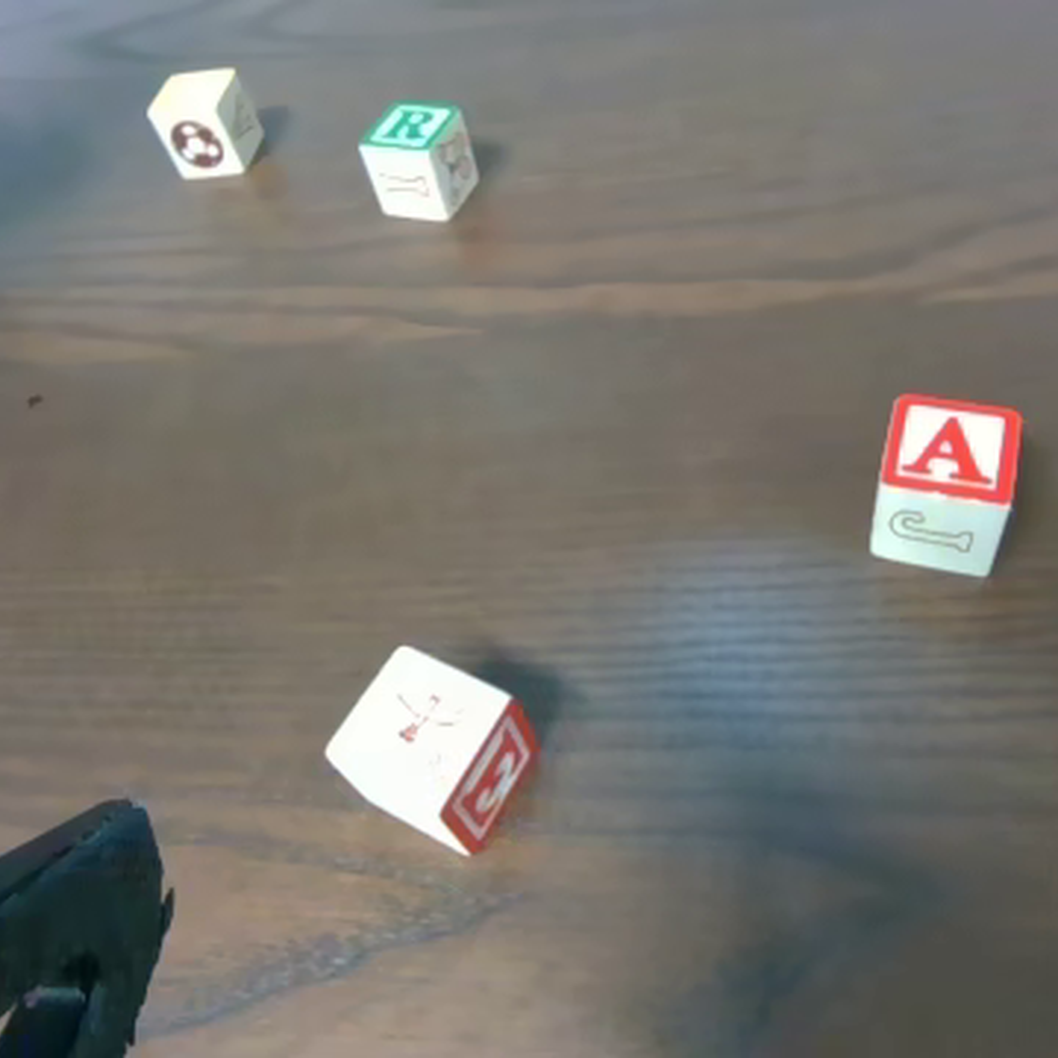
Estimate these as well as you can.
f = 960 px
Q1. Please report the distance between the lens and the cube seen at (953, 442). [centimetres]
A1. 22.5 cm.

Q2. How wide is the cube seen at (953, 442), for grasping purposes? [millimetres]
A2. 28 mm.

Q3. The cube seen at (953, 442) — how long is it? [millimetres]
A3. 40 mm.

